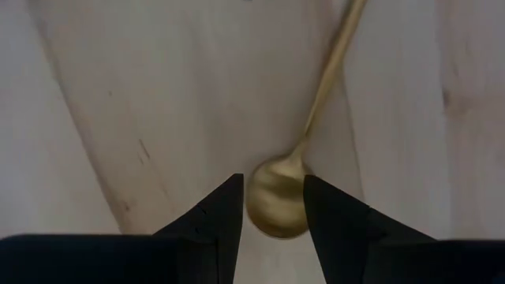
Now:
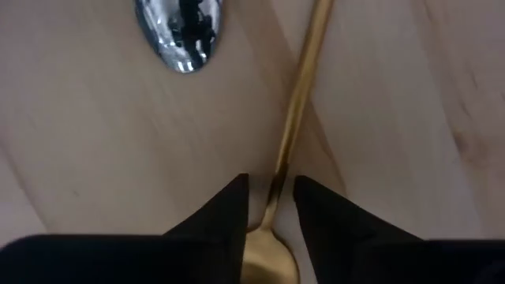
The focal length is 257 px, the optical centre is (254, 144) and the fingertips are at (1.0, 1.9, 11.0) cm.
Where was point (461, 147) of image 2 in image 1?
[447, 102]
